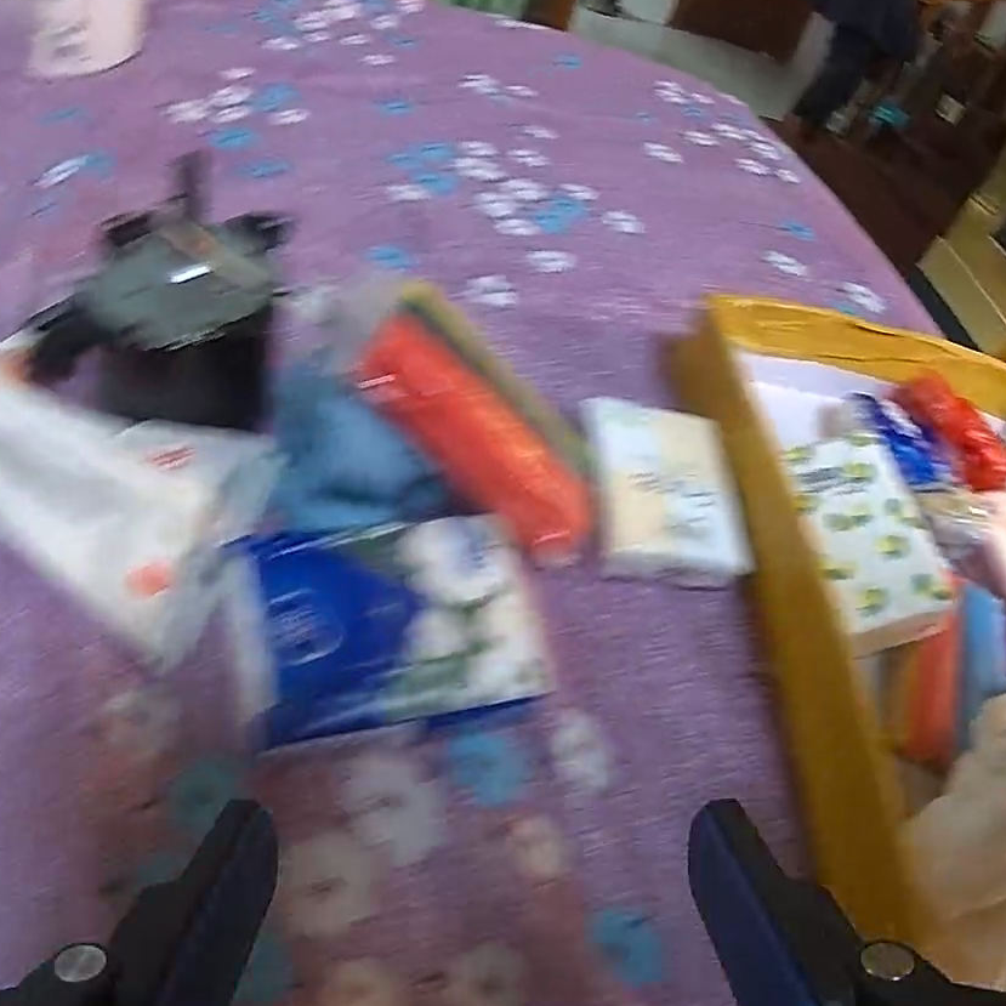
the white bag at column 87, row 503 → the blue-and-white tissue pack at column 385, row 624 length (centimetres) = 8.4
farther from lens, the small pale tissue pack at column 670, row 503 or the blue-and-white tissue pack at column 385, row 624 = small pale tissue pack
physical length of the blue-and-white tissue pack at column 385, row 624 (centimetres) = 7.5
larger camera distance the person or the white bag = person
